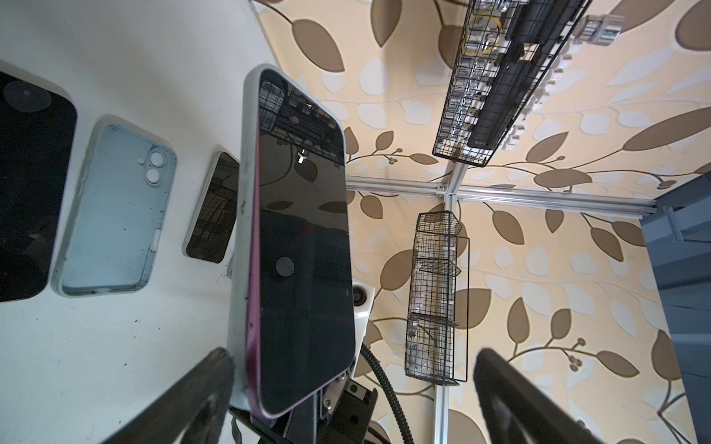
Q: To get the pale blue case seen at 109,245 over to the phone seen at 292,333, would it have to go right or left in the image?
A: right
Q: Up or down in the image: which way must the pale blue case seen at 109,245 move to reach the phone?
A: down
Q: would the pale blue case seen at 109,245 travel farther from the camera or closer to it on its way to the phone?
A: closer
